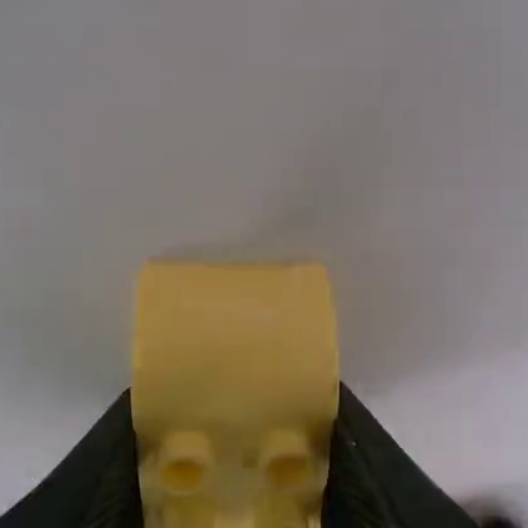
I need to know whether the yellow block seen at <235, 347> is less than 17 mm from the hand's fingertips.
no
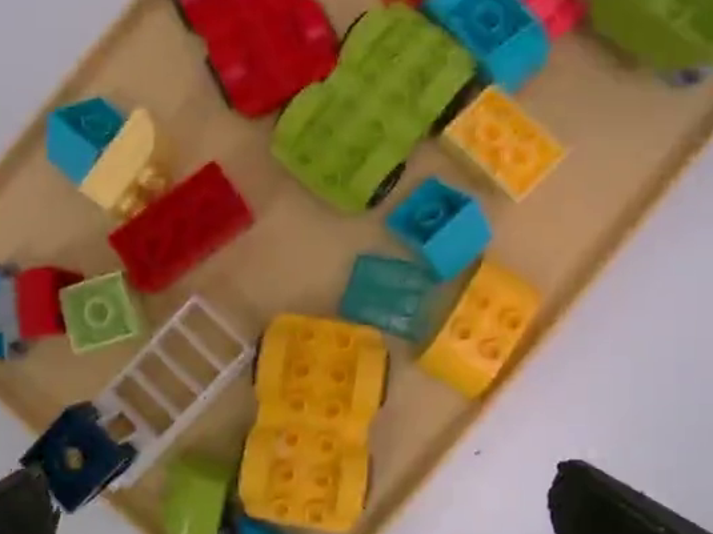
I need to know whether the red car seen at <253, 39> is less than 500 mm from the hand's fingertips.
yes
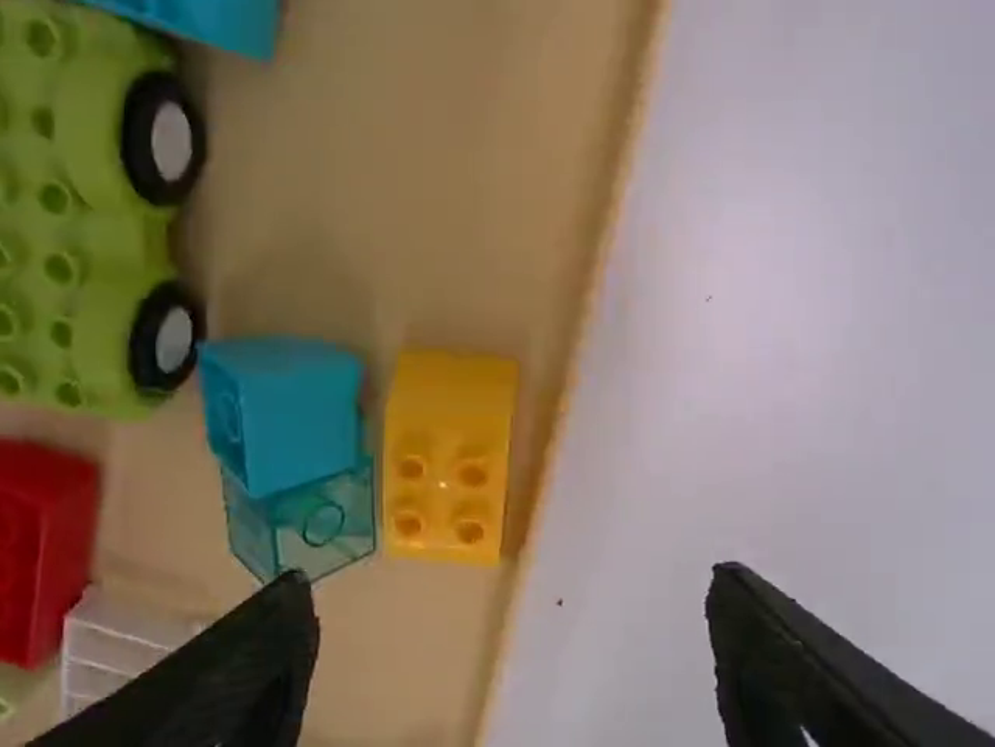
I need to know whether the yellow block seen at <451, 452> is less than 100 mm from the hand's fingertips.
yes
